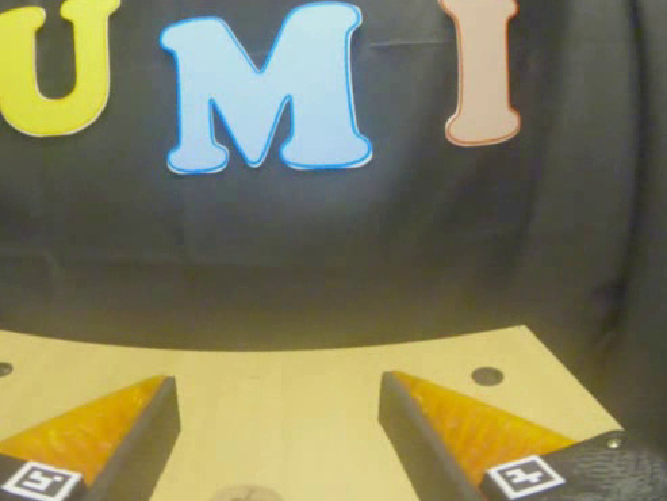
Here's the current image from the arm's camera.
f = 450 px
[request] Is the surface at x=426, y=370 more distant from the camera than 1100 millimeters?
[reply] no
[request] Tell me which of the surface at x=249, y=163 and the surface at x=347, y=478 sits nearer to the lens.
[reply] the surface at x=347, y=478
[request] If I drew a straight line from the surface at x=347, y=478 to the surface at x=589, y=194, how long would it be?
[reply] 730 millimeters
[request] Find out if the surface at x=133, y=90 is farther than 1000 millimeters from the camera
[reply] no
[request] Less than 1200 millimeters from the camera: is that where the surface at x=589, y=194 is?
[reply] yes
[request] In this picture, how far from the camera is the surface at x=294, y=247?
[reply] 787 millimeters
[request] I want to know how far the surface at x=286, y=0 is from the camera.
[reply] 614 millimeters
